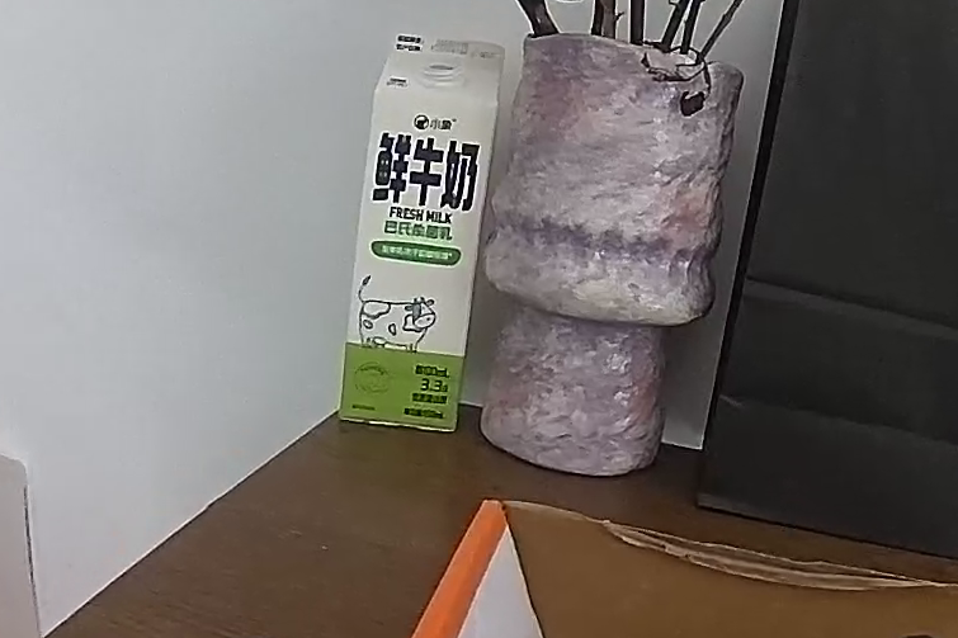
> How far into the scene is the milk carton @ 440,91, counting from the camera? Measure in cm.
51.6 cm
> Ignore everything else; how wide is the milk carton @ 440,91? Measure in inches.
2.7 in
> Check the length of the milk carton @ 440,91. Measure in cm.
23.3 cm
